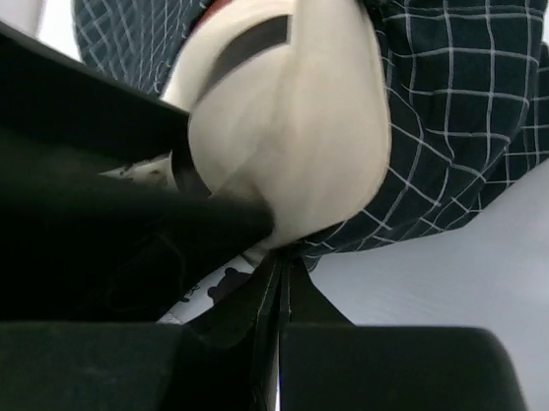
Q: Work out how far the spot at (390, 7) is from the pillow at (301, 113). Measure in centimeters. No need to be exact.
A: 7 centimeters
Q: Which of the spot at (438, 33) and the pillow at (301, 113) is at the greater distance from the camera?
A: The spot at (438, 33)
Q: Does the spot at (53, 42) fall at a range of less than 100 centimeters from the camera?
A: Yes
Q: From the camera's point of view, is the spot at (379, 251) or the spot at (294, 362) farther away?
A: The spot at (379, 251)
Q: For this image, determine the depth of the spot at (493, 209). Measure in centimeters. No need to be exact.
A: 23 centimeters
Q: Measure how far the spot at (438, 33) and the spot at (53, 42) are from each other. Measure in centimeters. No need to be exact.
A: 67 centimeters
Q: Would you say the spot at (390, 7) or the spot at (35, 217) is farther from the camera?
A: The spot at (390, 7)
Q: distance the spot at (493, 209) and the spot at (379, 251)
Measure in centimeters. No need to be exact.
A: 8 centimeters
